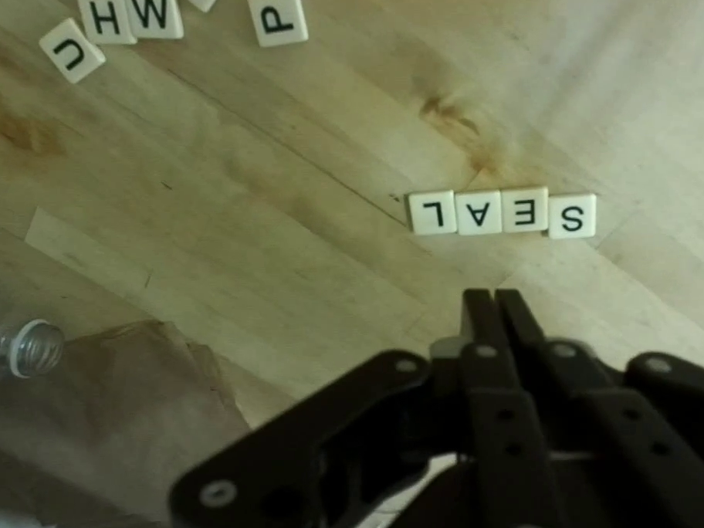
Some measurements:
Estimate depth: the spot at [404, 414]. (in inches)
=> approx. 4 inches
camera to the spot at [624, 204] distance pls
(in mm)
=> approx. 226 millimetres
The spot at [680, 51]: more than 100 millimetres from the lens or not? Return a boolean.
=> true
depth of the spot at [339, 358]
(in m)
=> approx. 0.29 metres
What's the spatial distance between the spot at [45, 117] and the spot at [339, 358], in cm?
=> approx. 17 centimetres
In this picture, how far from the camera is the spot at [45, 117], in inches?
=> approx. 10 inches
